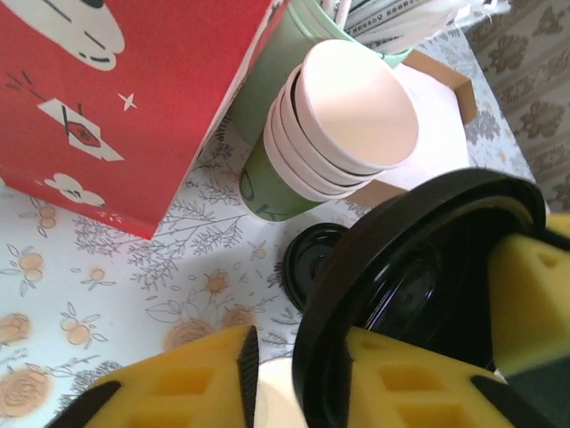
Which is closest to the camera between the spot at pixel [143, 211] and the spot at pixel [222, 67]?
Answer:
The spot at pixel [222, 67].
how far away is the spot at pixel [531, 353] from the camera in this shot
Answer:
Approximately 3.5 inches.
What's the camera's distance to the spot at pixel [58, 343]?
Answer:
Approximately 9.2 inches.
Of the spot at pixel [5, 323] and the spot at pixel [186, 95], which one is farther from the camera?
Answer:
The spot at pixel [5, 323].
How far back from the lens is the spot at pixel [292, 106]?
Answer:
Approximately 8.0 inches.
